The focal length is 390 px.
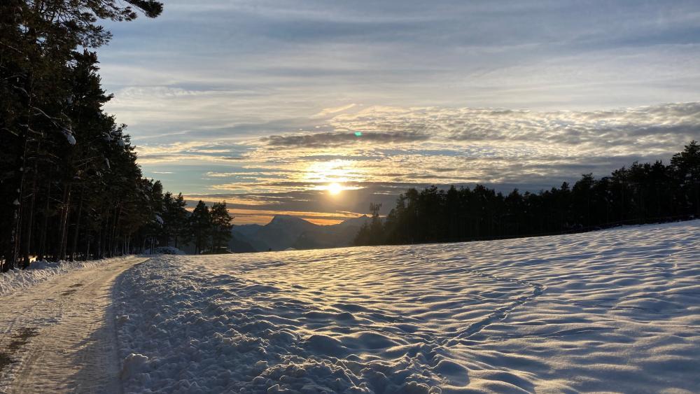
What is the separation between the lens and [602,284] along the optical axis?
10281 millimetres

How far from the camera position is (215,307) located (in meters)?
10.6

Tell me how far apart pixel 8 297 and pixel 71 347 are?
28.8 ft

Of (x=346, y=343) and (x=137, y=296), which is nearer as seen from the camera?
(x=346, y=343)

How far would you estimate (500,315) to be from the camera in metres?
8.61

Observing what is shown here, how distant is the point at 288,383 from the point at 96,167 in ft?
114

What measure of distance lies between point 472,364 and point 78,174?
35.6 meters

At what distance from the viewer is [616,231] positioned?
85.8 feet

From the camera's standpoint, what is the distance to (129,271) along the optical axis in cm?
2430

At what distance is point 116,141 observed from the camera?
38.8m

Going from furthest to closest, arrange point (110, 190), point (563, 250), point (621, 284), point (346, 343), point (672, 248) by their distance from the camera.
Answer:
point (110, 190) → point (563, 250) → point (672, 248) → point (621, 284) → point (346, 343)

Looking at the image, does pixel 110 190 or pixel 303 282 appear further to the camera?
pixel 110 190

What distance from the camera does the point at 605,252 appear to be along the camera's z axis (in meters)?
15.9

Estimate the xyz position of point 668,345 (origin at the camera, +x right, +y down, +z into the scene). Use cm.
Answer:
(484, 226, 590)

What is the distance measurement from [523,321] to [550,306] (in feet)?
4.28

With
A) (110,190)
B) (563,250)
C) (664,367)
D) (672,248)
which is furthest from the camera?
(110,190)

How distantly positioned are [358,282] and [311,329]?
22.1ft

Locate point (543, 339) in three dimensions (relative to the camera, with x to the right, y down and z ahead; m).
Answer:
(3.39, 2.49, 6.80)

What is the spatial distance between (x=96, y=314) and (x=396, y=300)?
851 centimetres

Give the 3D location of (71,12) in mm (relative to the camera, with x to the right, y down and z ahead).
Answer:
(-9839, -6518, 13695)

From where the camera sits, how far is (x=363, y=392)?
5078 millimetres

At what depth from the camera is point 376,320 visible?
8.80 m

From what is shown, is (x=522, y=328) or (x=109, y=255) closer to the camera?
(x=522, y=328)
